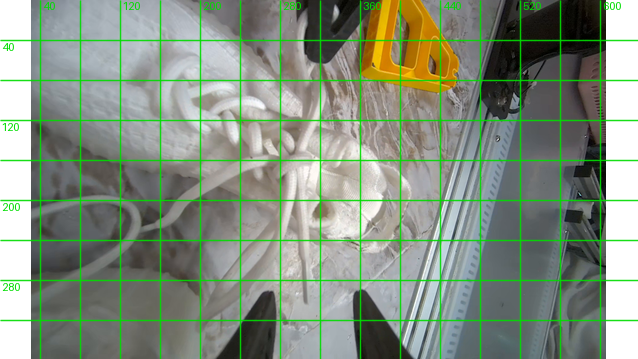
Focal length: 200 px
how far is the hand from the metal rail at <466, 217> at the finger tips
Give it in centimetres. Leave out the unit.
29.5
